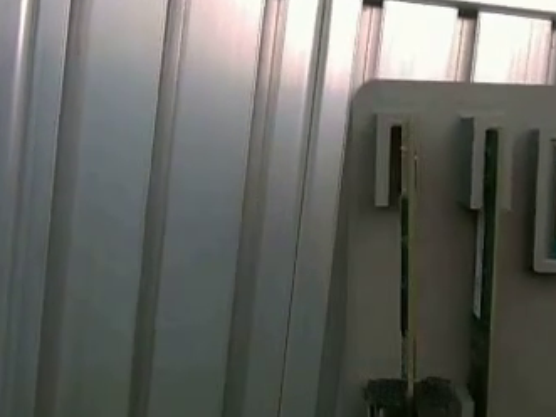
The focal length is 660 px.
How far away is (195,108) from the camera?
281 millimetres

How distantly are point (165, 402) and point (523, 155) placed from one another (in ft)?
0.599

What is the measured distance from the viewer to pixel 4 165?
0.962ft

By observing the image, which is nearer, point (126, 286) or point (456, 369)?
point (456, 369)

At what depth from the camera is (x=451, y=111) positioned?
26.0 cm

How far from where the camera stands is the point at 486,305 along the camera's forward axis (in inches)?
9.89

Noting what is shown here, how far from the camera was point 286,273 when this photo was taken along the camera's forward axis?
0.930ft

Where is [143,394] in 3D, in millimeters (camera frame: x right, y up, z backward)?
(-56, -79, -295)

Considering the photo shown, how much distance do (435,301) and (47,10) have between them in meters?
0.200

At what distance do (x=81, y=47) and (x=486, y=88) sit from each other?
169mm

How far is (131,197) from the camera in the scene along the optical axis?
28.8cm

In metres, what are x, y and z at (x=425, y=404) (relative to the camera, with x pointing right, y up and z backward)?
(0.029, -0.039, -0.129)

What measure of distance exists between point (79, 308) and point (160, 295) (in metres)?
0.035

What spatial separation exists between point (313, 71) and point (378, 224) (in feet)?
0.227

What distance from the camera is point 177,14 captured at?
28.1 centimetres

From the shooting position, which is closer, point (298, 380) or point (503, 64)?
point (503, 64)

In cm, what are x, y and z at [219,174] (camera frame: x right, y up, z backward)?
(-2.4, 1.5, -28.3)

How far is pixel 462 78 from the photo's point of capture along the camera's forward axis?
10.42 inches

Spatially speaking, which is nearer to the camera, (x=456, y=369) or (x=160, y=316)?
(x=456, y=369)

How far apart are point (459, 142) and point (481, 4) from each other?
0.059 metres

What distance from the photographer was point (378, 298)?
270mm
